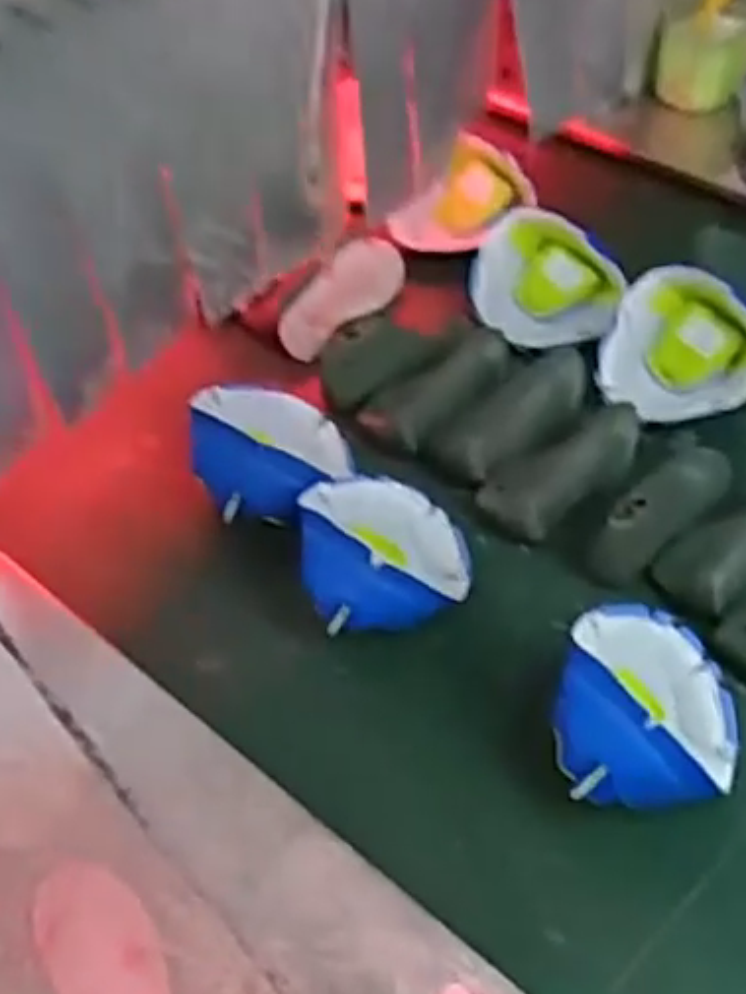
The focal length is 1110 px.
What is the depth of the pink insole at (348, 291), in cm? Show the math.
Opposite edges: (286, 353), (395, 246)
Physical span ≈ 14.0 cm
Span in the image = sqrt((395 - 286)^2 + (353 - 246)^2) = 153 px
Depth = focal length * physical span / span in the image = 1110 * 14.0 / 153 = 101.6 cm
